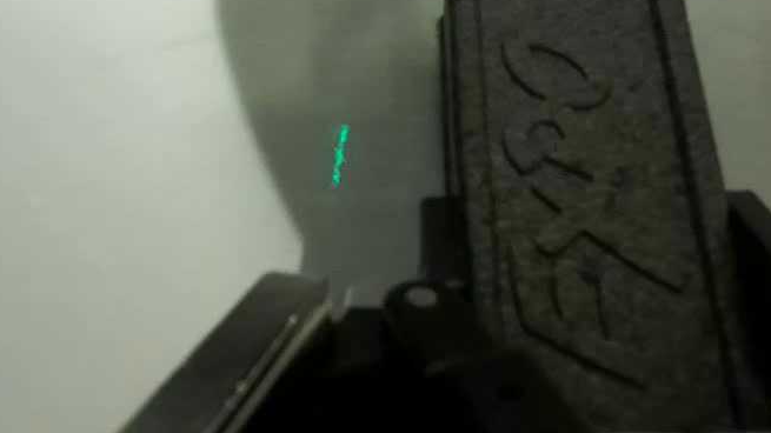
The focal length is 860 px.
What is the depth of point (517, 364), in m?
0.099
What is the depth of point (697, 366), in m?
0.140
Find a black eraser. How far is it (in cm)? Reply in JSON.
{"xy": [592, 180], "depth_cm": 15.7}
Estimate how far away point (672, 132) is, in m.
0.163
